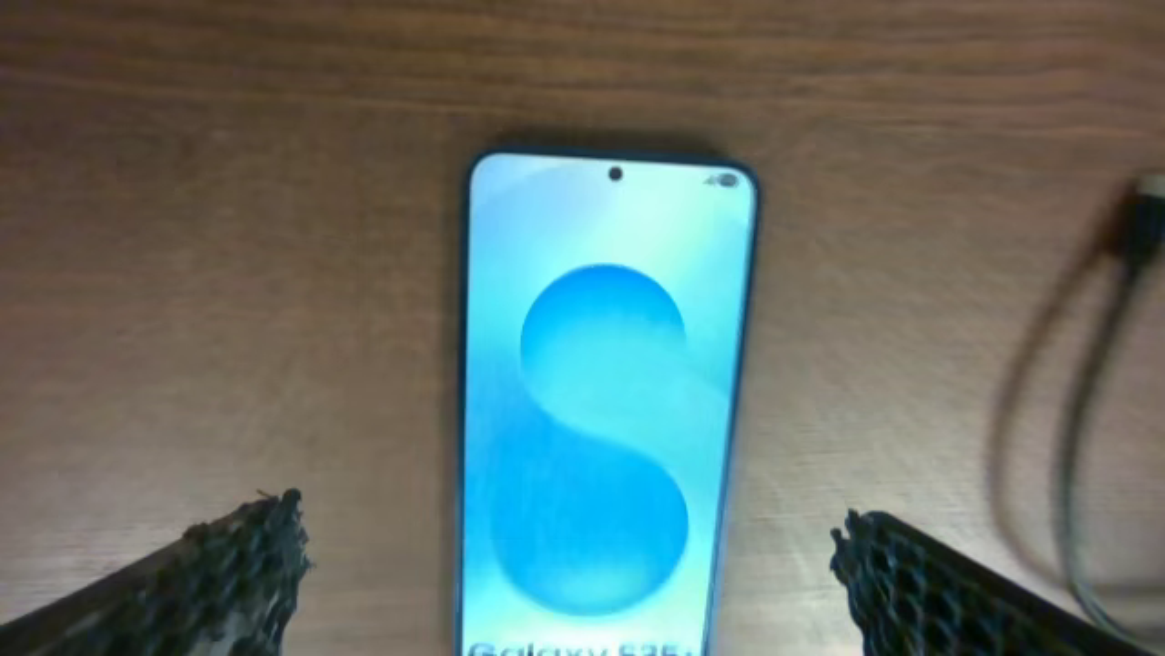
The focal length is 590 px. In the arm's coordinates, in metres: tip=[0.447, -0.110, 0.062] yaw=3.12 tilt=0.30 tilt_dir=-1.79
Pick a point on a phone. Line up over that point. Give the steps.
Phone: at (608, 245)
Going straight down, the gripper lands at: (566, 415)
Error right in the image ≈ 0.011 m
Error up in the image ≈ 0.045 m
Image right, in the arm's axes = (cos(yaw), sin(yaw)) = (cos(3.12), sin(3.12)) = (-1.000, 0.022)
Image up, in the arm's axes = (-sin(yaw), cos(yaw)) = (-0.022, -1.000)
Move = error right × image right + error up × image up = 0.011 × (-1.000, 0.022) + 0.045 × (-0.022, -1.000) = (-0.012, -0.045) m
Target = tip + move = (0.447, -0.110) + (-0.012, -0.045) = (0.435, -0.155) m
Length of the move = √((-0.012)² + (-0.045)²) = 0.047 m
Lined up already (within 0.02 m)? 0.047 ≥ 0.02, so no
